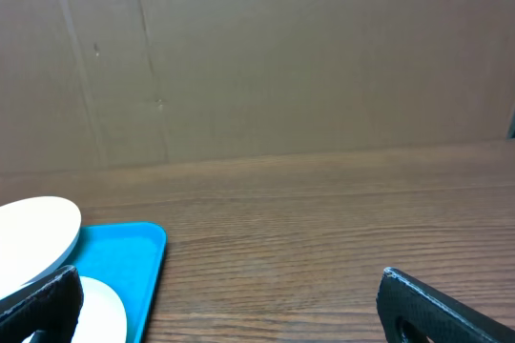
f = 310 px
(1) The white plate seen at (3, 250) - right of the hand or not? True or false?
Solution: false
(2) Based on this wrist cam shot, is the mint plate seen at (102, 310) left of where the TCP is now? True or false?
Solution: true
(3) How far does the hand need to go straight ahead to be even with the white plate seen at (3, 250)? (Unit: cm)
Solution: 24.9 cm
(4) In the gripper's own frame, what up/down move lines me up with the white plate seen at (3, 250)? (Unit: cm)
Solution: down 19.2 cm
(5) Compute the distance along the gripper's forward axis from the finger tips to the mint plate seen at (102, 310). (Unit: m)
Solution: 0.145 m
